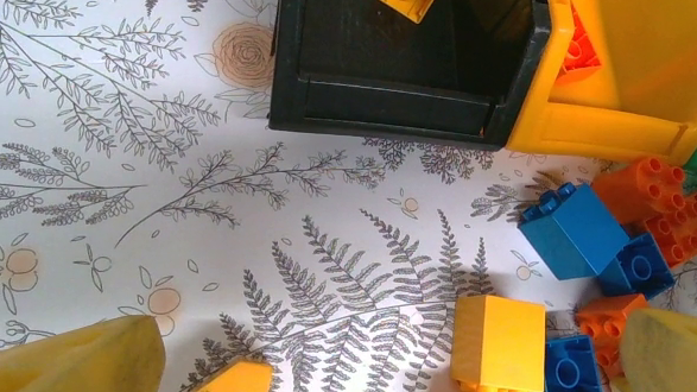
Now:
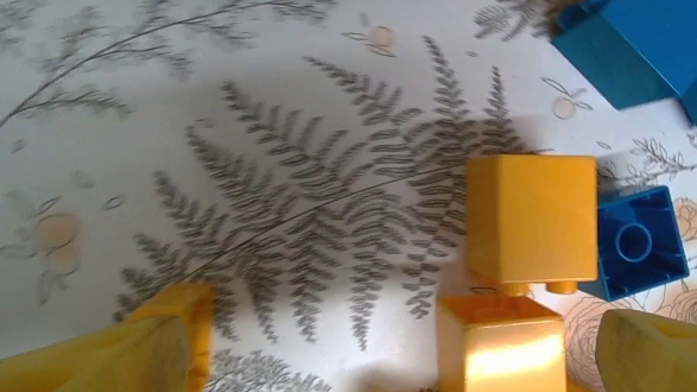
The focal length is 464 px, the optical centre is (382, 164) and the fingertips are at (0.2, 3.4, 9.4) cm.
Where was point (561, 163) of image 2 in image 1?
[524, 305]
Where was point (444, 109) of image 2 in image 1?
[445, 260]
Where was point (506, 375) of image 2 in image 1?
out of view
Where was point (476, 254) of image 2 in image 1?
[460, 367]
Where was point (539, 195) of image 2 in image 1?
[509, 325]
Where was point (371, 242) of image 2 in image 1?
[385, 348]
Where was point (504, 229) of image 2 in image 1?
[485, 346]
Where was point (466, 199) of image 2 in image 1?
[454, 326]
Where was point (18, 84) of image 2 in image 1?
[166, 192]
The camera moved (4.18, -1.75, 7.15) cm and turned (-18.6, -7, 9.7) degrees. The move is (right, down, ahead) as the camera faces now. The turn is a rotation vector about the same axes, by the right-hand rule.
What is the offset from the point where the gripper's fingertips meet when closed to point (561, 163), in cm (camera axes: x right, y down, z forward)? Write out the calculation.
In image 1: (524, 305)
Lens distortion: small
With the camera's turn undone = (524, 305) rotated by (18.6, 7, -9.7) degrees = (592, 123)
Disparity in y = 123 − 163 = -40 px
Pixels from centre = 123 − 164 = -41 px
Depth = (focal length × move down − pixels from centre × move ahead) / disparity = (464 × (-1.75) − (-41) × 7.15) / (-40) = (-812 − (-293.15)) / (-40) = -518.85 / (-40) = 13.0 cm
Right of the camera = (x − centre x) × depth / focal length = (561 − 382) × 13.0 / 464 = 5.0 cm
Down from the camera = (y − centre y) × depth / focal length = (163 − 164) × 13.0 / 464 = 0.0 cm
From the fingertips = (right, down, depth) − fingertips = (5.0, 0.0, 13.0) − (0.2, 3.4, 9.4) = (4.8, -3.4, 3.6) cm
Between the fingers? no
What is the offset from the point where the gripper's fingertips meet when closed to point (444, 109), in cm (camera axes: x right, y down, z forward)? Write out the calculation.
In image 1: (445, 260)
Lens distortion: small
With the camera's turn undone = (445, 260) rotated by (18.6, 7, -9.7) degrees = (506, 92)
Disparity in x = 506 − 444 = 62 px
Pixels from centre = 506 − 382 = 124 px
Depth = (focal length × move right − pixels from centre × move ahead) / disparity = (464 × 4.18 − 124 × 7.15) / 62 = (1939.52 − 886.6) / 62 = 1052.92 / 62 = 17.0 cm
Right of the camera = (x − centre x) × depth / focal length = (444 − 382) × 17.0 / 464 = 2.3 cm
Down from the camera = (y − centre y) × depth / focal length = (109 − 164) × 17.0 / 464 = -2.0 cm
From the fingertips = (right, down, depth) − fingertips = (2.3, -2.0, 17.0) − (0.2, 3.4, 9.4) = (2.1, -5.4, 7.6) cm
Between the fingers? no
